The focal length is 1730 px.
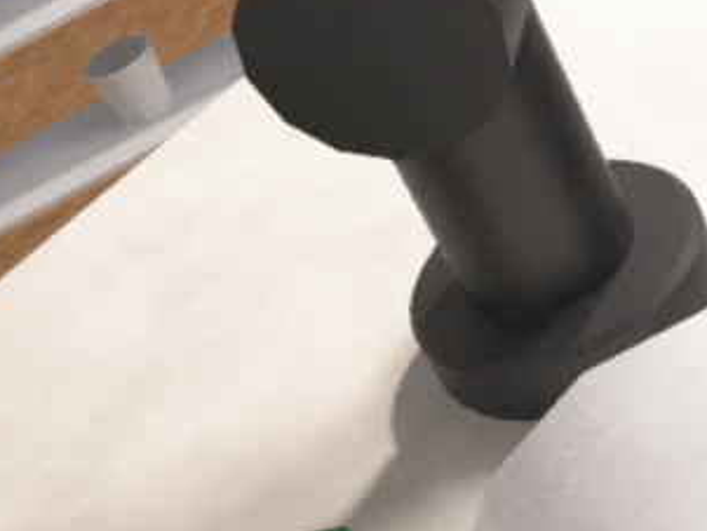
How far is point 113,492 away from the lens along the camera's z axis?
2.672 ft

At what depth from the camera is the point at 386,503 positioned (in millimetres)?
724

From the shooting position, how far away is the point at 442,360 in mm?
725

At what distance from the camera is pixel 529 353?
0.699 meters

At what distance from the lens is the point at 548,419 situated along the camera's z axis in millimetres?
272

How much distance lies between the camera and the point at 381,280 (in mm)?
846
